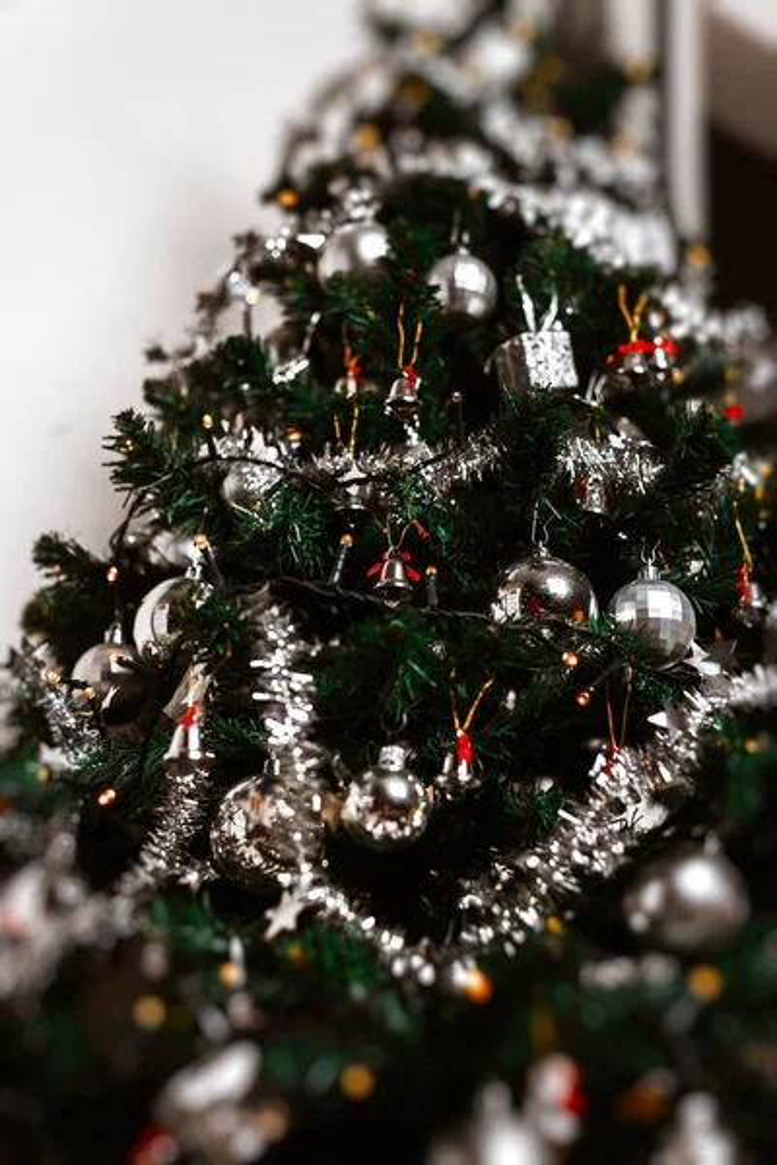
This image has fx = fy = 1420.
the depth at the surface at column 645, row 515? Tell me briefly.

Close to 85.9 centimetres.

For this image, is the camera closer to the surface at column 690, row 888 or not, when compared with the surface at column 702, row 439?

yep

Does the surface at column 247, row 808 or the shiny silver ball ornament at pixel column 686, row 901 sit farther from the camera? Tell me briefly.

the surface at column 247, row 808

